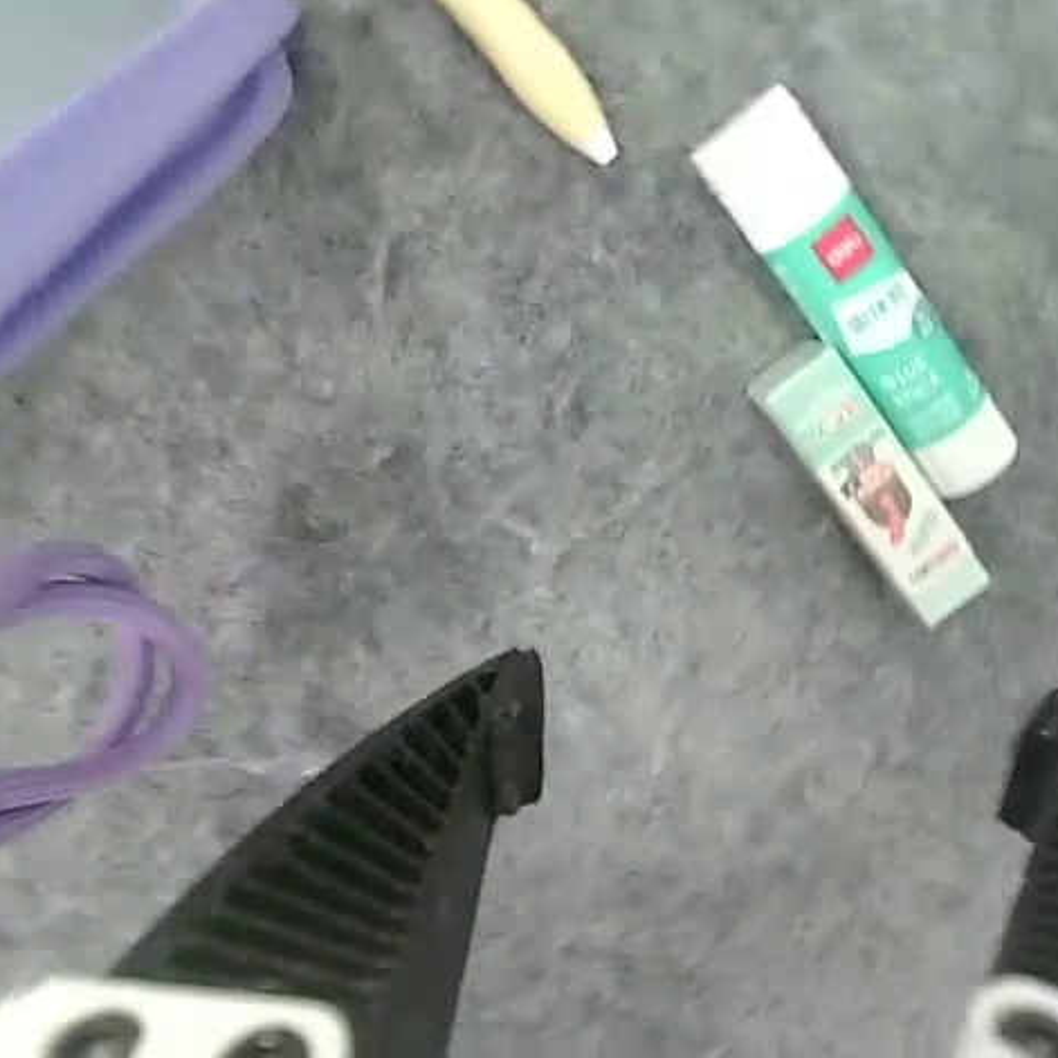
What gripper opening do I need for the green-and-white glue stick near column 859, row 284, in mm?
19 millimetres.

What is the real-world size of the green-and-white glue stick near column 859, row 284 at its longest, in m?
0.081 metres.

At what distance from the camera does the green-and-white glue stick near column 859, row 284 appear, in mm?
178 millimetres.

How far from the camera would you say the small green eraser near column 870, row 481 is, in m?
0.189 metres.

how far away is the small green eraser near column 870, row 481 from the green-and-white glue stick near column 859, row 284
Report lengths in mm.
36 millimetres.

